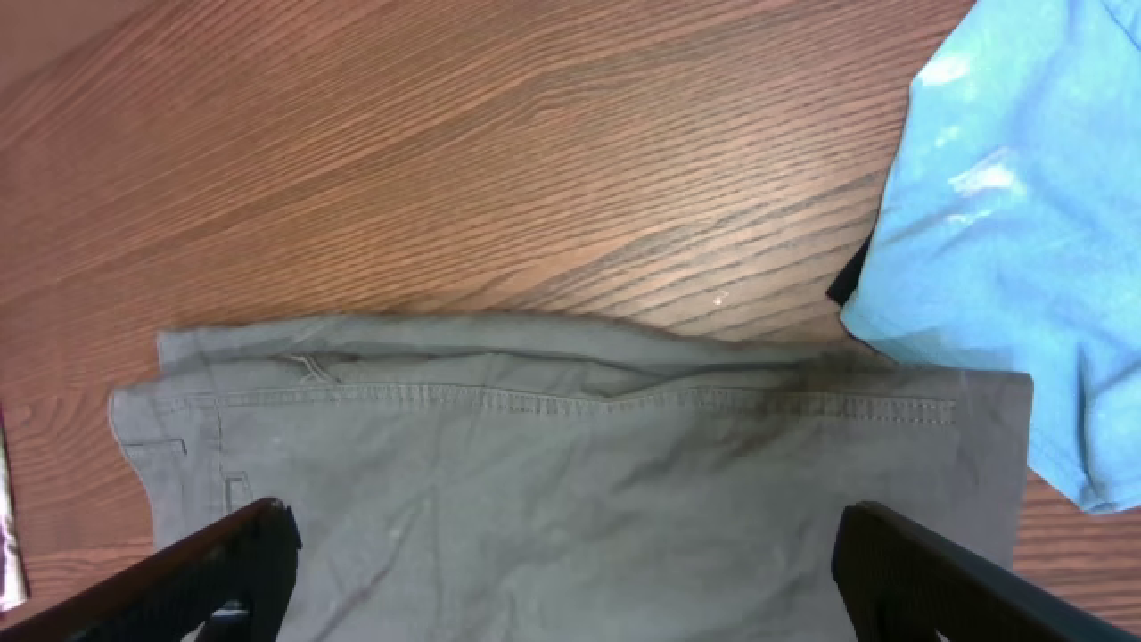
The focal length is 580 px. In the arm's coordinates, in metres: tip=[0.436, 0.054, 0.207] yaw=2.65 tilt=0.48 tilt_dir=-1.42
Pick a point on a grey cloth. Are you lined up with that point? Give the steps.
Grey cloth: pixel (557, 478)
Going straight down, the gripper lands at: (691, 369)
Gap right in the image ≈ -0.071 m
Gap up in the image ≈ -0.063 m
Image right, in the arm's axes = (cos(yaw), sin(yaw)) = (cos(2.65), sin(2.65)) = (-0.882, 0.472)
Image up, in the arm's axes = (-sin(yaw), cos(yaw)) = (-0.472, -0.882)
Move = gap right × image right + gap up × image up = -0.071 × (-0.882, 0.472) + (-0.063) × (-0.472, -0.882) = (0.092, 0.022) m
Target = tip + move = (0.436, 0.054) + (0.092, 0.022) = (0.528, 0.076) m
Length of the move = √(0.092² + 0.022²) = 0.095 m
Lined up (within 0.02 m)? 0.095 ≥ 0.02, so no
